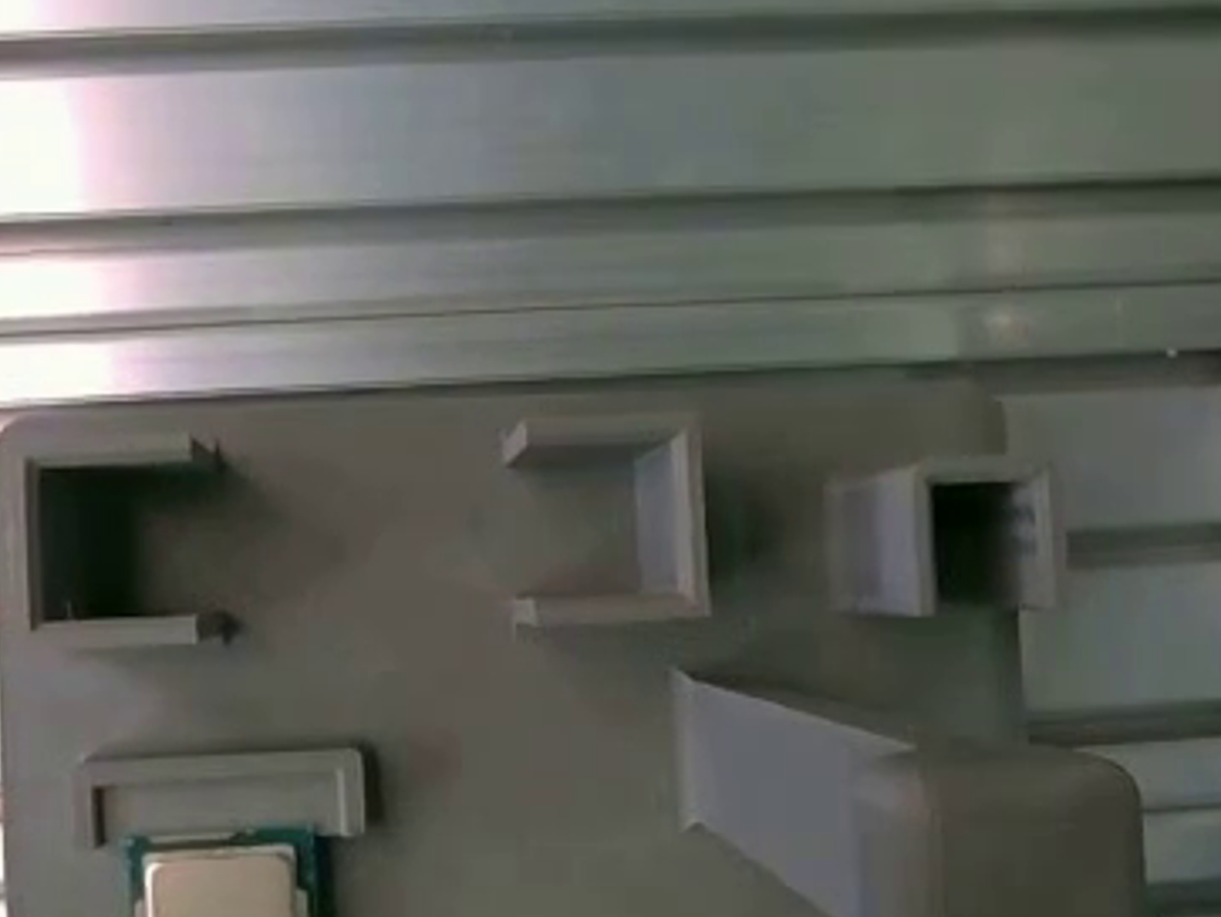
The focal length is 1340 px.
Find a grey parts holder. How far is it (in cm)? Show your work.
Pixel: (892, 557)
Opposite edges: (830, 542), (1056, 531)
Size in the image = sqrt((1056 - 830)**2 + (542 - 531)**2) = 226 px
True size ~ 4.7 cm
Distance from the camera = focal length * true size / size in the image = 1340 * 4.7 / 226 = 27.9 cm
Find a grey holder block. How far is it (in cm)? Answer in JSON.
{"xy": [983, 864], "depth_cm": 14.6}
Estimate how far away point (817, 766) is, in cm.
20.1
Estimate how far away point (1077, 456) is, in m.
0.300
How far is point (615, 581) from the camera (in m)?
0.286
